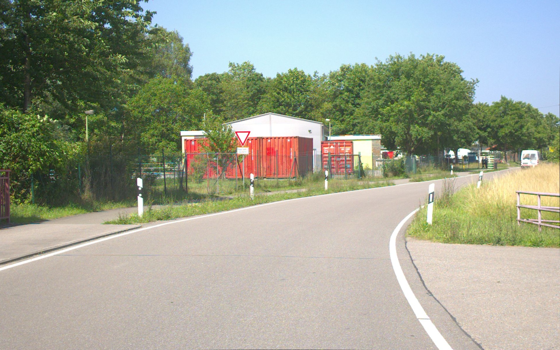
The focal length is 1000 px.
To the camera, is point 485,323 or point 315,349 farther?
point 485,323

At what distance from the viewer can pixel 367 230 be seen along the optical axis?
76.0ft

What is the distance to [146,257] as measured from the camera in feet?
50.8

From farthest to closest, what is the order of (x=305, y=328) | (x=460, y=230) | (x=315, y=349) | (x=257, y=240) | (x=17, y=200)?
(x=17, y=200) > (x=460, y=230) > (x=257, y=240) > (x=305, y=328) > (x=315, y=349)

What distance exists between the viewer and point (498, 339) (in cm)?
879

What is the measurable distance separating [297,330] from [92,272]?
16.4 ft

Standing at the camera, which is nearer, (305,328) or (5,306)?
(305,328)

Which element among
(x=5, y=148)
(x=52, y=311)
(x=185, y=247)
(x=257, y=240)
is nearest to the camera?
(x=52, y=311)

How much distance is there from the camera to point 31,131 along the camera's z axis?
89.7 ft

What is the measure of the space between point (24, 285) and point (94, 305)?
1941 millimetres

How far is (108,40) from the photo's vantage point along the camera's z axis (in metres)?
32.9

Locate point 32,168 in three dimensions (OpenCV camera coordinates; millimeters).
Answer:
(-6757, -77, 27523)

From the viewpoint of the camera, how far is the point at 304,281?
12696 mm

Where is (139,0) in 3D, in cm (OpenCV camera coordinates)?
(-447, -548, 3227)

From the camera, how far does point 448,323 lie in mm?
9726

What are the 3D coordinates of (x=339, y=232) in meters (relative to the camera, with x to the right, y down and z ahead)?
(1.36, 1.34, 22.13)

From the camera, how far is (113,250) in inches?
652

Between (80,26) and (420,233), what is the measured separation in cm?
1404

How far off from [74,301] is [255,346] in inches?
125

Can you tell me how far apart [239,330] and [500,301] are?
369 centimetres

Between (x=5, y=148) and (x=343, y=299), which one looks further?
(x=5, y=148)

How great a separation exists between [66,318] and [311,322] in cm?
232

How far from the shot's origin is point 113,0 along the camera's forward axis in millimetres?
33161
